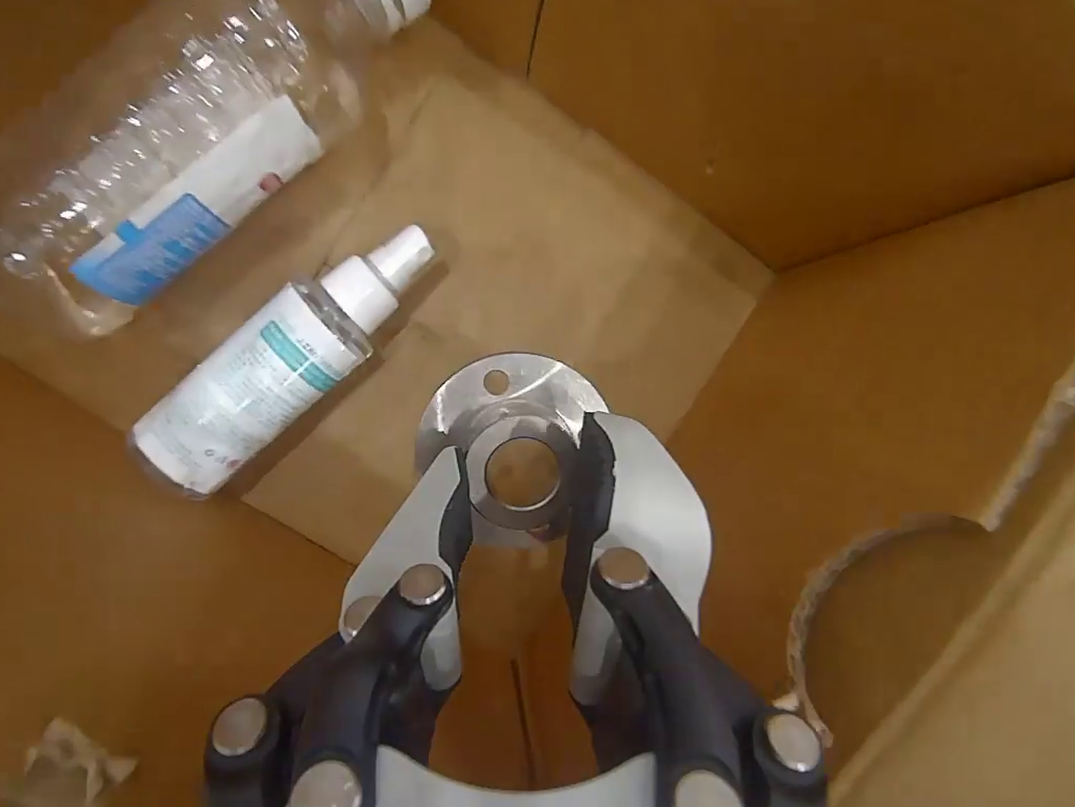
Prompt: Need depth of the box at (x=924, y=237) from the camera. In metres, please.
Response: ~0.145 m

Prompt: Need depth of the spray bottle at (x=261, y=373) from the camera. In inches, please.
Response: ~7.4 in

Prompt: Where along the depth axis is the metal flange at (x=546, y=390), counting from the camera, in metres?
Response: ~0.133 m

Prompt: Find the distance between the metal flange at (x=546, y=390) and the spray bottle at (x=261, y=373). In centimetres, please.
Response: ~11.9 cm

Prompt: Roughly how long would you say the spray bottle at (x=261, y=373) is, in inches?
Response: ~5.4 in

